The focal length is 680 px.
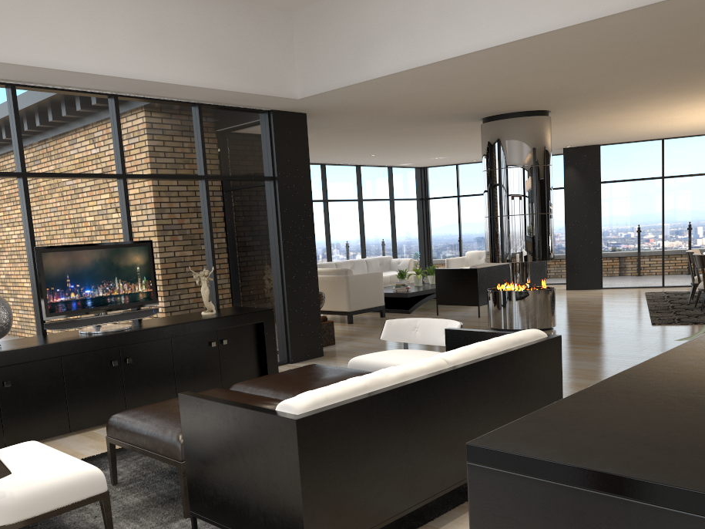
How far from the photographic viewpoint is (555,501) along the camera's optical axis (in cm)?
97

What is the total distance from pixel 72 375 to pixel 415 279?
7.88m

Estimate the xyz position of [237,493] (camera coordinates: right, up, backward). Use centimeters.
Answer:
(-48, -95, -277)

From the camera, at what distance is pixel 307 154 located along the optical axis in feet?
25.3

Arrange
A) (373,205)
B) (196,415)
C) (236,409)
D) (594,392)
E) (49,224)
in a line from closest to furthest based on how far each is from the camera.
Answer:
(594,392) < (236,409) < (196,415) < (49,224) < (373,205)

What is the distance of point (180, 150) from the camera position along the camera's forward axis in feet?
21.9

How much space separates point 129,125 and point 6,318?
2.22m

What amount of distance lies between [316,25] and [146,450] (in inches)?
177

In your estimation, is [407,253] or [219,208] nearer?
[219,208]

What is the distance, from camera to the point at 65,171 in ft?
19.3

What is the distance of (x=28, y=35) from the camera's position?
509cm

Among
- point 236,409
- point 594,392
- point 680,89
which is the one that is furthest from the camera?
point 680,89

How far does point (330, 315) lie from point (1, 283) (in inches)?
262

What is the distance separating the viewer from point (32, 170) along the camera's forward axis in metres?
5.70

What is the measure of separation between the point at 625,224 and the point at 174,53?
9719 mm

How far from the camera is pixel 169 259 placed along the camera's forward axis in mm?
6563

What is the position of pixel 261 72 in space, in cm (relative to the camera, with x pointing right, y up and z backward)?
(-85, 179, -658)

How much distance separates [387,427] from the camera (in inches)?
111

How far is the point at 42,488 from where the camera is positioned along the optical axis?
2.89 m

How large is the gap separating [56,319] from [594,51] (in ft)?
16.3

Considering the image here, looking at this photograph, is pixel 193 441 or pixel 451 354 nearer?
pixel 193 441

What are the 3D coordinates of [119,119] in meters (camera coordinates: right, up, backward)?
(-2.06, 1.28, -6.19)

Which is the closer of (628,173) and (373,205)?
(628,173)
